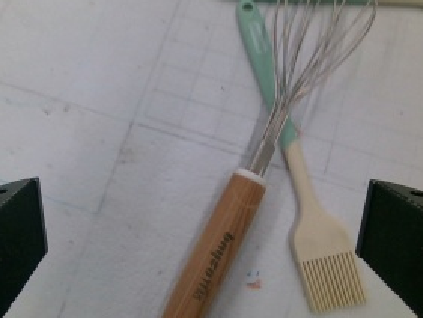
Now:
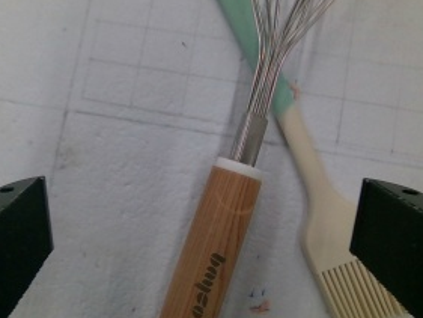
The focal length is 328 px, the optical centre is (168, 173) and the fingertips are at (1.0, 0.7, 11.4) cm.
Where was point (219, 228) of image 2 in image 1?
[232, 215]
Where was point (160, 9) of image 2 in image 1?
[209, 63]
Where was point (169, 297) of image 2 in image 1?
[189, 261]
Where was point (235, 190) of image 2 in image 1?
[247, 190]
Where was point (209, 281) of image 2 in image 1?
[221, 251]
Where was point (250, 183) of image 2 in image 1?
[258, 187]
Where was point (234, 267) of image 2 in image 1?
[239, 247]
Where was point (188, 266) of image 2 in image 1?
[207, 239]
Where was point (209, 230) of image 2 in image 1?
[225, 215]
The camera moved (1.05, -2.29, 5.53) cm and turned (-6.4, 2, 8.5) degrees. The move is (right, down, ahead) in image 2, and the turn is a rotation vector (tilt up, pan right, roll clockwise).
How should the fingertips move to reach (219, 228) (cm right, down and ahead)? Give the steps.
Match in image 1: (232, 215)
Lens distortion: small
Without the rotation = (232, 215) rotated by (6.4, -2, -8.5) degrees = (223, 169)
Parallax in y = 169 - 228 = -59 px
Pixels from centre = 169 - 173 = -4 px
Depth = (focal length * move down - pixels from centre * move ahead) / parallax = (328 * (-2.29) - (-4) * 5.53) / (-59) = (-751.12 - (-22.12)) / (-59) = -729 / (-59) = 12.4 cm
Right of the camera = (x - centre x) * depth / focal length = (219 - 168) * 12.4 / 328 = 1.9 cm
Down from the camera = (y - centre y) * depth / focal length = (228 - 173) * 12.4 / 328 = 2.1 cm
From the fingertips = (right, down, depth) - fingertips = (1.9, 2.1, 12.4) - (1.0, 0.7, 11.4) = (0.9, 1.4, 1.0) cm
If I closed now, would that point be between the fingertips? maybe
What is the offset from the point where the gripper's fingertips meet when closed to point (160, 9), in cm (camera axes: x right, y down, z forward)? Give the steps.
Match in image 1: (209, 63)
Lens distortion: small
Without the rotation = (209, 63) rotated by (6.4, -2, -8.5) degrees = (179, 17)
Parallax in x = 179 - 160 = 19 px
Pixels from centre = 179 - 168 = 11 px
Depth = (focal length * move right - pixels from centre * move ahead) / parallax = (328 * 1.05 - 11 * 5.53) / 19 = (344.4 - 60.83) / 19 = 283.57 / 19 = 14.9 cm
Right of the camera = (x - centre x) * depth / focal length = (160 - 168) * 14.9 / 328 = -0.4 cm
Down from the camera = (y - centre y) * depth / focal length = (9 - 173) * 14.9 / 328 = -7.4 cm
From the fingertips = (right, down, depth) - fingertips = (-0.4, -7.4, 14.9) - (1.0, 0.7, 11.4) = (-1.4, -8.1, 3.5) cm
If I closed now, would that point be between the fingertips? no
